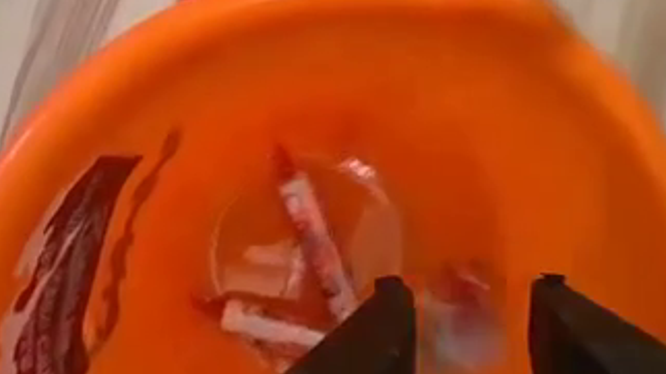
> At what distance from the camera does pixel column 7, row 100 appear?
24.9 cm.
> what is distance of pixel column 253, row 362 to the camera
25.5 cm.
> Report the depth value at pixel column 348, row 176.
25.1 cm.
> how far away is pixel column 230, row 189 from the camera in this shot
24.5 cm.
> For this image, determine the depth of pixel column 530, row 174.
18.6 cm.
> Next, the distance between pixel column 530, row 174 and pixel column 253, row 362.
13.0 cm.
> At what distance from the camera does pixel column 373, row 236 appear?
25.7 cm.
